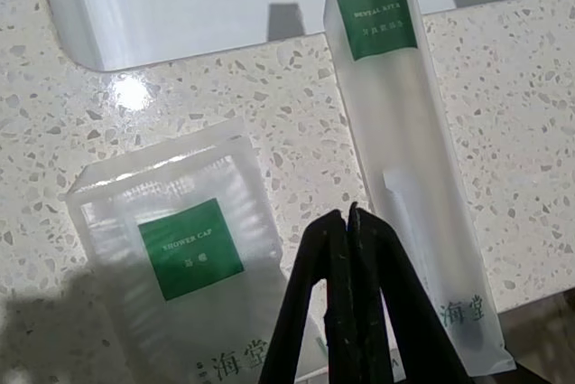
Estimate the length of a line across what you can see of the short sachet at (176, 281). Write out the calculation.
True span ≈ 6.3 cm
Edge pixels: (108, 308), (280, 242)
Span in pixels = √((280 - 108)² + (308 - 242)²) = 184 px
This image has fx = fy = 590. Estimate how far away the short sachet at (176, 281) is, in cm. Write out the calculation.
Distance from the camera = focal length × true span / span in pixels = 590 × 6.3 / 184 = 20.2 cm
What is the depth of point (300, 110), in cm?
22.7
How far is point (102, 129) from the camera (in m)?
0.209
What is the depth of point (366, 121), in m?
0.226
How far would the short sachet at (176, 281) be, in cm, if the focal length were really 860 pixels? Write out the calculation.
Distance from the camera = focal length × true span / span in pixels = 860 × 6.3 / 184 = 29.4 cm
